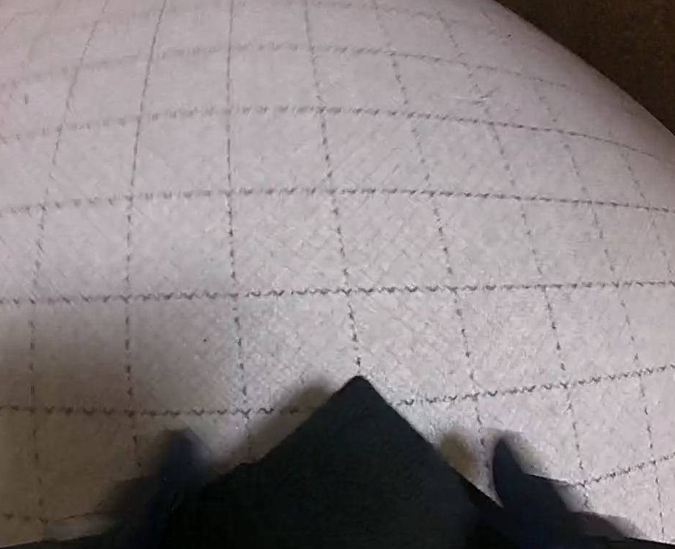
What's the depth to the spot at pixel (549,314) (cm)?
15.3cm
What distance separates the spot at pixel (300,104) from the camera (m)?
0.172m
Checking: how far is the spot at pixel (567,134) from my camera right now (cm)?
19.2cm
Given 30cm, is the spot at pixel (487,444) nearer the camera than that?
yes
